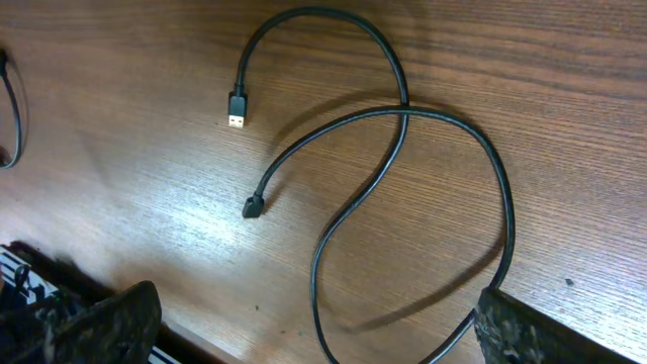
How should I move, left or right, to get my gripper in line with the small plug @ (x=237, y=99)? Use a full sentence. To grasp the small plug @ (x=237, y=99), the jaws have to slide left.
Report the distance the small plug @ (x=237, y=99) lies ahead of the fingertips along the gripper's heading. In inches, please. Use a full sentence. The gripper's remaining advance to be level with the small plug @ (x=237, y=99) is 8.1 inches.
